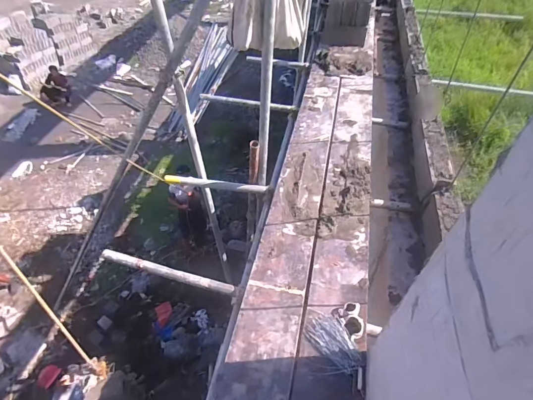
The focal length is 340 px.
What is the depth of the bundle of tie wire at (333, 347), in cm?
123.1
